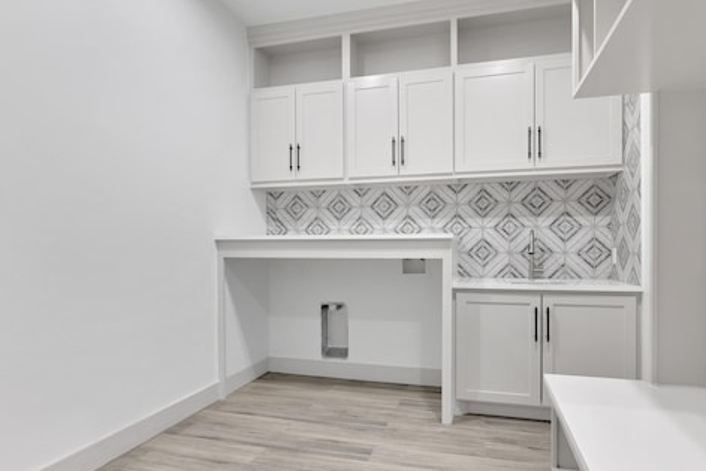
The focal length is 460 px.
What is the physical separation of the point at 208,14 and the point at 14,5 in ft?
4.62

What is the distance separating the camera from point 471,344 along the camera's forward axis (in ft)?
8.70

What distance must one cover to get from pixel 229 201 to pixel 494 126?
1.85 m

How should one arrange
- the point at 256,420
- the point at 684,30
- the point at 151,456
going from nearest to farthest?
the point at 684,30, the point at 151,456, the point at 256,420

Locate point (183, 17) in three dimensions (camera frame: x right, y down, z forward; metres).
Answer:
(-1.00, -1.28, 2.79)

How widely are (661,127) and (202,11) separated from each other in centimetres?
266

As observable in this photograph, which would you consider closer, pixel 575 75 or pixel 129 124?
pixel 575 75

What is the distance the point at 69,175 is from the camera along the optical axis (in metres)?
2.01

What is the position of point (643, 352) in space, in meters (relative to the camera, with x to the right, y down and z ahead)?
(1.09, 0.44, 1.68)

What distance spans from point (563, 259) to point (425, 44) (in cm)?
185

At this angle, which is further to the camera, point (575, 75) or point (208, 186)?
point (208, 186)

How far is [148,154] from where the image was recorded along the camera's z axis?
8.14ft

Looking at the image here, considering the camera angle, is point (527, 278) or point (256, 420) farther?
point (527, 278)

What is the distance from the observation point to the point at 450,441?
2318 mm

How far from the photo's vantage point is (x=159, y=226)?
2531 millimetres

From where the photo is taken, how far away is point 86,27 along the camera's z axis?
83.9 inches

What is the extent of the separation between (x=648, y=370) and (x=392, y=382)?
2022 mm

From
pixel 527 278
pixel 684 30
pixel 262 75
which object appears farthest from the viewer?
pixel 262 75

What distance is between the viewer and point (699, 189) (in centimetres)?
159

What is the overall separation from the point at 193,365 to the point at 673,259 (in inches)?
98.8

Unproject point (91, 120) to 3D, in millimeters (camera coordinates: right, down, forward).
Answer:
(-1185, -519, 2137)

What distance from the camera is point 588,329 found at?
243 cm

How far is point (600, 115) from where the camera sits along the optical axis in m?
2.79
